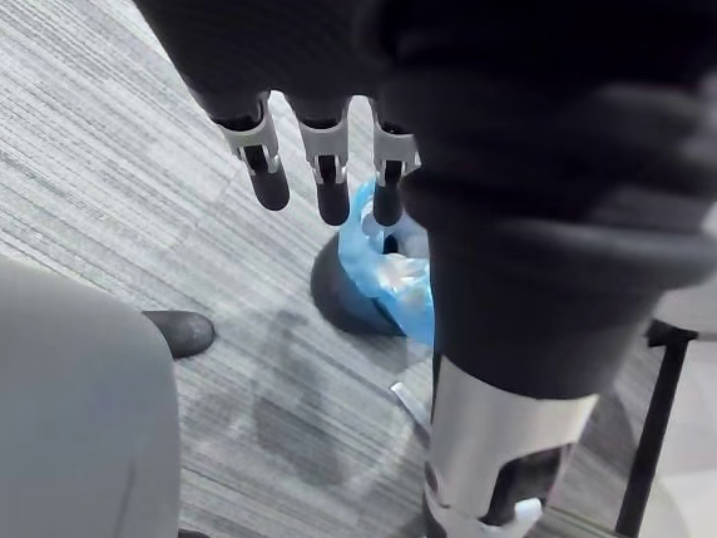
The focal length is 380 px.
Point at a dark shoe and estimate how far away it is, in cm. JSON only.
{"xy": [188, 331], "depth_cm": 50.9}
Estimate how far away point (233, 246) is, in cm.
56.5
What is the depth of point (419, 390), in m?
0.685
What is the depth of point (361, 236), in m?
0.373
